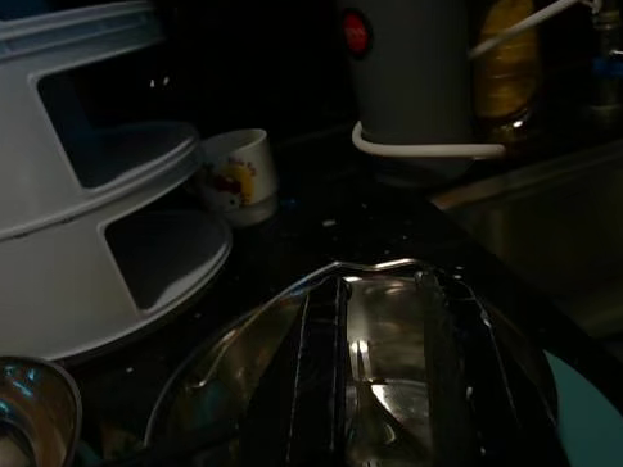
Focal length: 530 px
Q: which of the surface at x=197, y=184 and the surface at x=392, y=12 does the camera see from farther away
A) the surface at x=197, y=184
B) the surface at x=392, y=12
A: A)
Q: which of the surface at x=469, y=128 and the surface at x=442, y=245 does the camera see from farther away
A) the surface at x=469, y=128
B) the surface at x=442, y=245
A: A)
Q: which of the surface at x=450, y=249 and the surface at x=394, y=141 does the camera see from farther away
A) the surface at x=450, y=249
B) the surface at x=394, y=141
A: B)
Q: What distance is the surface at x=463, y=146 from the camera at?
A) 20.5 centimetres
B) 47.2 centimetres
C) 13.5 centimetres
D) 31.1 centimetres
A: B)
